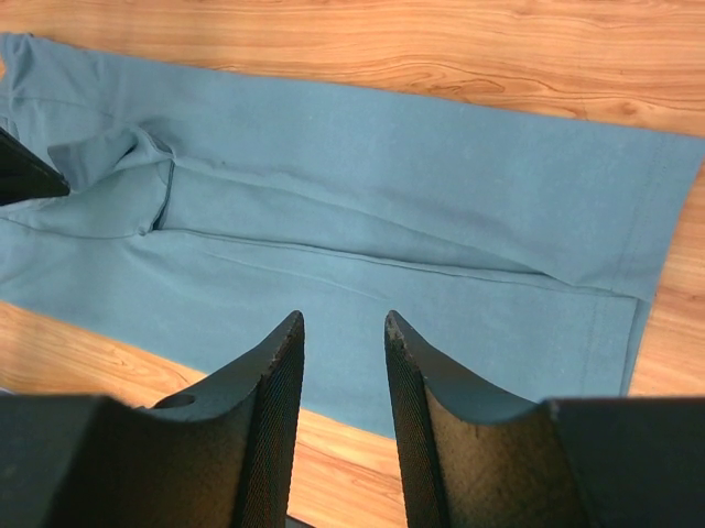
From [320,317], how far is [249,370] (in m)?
0.265

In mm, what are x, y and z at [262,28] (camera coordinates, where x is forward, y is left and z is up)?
(368, 74, 204)

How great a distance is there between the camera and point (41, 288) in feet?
1.536

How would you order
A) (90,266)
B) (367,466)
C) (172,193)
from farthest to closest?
(90,266) > (172,193) > (367,466)

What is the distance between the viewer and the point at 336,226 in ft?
1.142

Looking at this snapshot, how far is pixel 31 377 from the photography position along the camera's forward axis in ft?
1.591

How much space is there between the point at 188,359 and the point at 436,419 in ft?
1.253

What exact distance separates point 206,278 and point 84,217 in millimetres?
166

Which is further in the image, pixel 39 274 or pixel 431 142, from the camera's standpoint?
pixel 39 274

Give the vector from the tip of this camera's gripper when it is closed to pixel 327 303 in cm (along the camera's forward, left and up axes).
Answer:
(20.4, 1.5, -1.3)

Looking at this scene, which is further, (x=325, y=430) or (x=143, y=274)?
(x=143, y=274)

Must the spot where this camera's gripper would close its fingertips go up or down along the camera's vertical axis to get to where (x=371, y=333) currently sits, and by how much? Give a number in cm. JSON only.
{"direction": "down", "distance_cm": 3.7}

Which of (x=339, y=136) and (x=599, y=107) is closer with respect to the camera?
(x=599, y=107)

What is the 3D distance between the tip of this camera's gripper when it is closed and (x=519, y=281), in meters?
0.194

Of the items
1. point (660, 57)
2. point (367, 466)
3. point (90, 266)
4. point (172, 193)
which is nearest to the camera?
point (660, 57)

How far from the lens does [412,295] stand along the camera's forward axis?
1.076ft

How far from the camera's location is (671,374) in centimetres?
27.2

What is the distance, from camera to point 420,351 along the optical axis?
4.10 inches

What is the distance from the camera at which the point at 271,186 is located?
0.366m

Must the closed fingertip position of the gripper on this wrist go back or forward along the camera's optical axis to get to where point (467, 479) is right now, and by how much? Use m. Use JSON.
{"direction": "back", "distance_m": 0.092}

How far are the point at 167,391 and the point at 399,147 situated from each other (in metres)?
0.317

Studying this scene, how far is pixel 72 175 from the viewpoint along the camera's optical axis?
394mm

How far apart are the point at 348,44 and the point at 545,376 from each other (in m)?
0.294

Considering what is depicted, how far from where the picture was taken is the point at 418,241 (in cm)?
32.6

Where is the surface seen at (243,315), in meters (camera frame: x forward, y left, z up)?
(0.379, 0.092, -0.047)

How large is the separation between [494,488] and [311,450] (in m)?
0.347

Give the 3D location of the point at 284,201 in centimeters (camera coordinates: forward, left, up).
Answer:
(36.3, 5.3, 5.1)
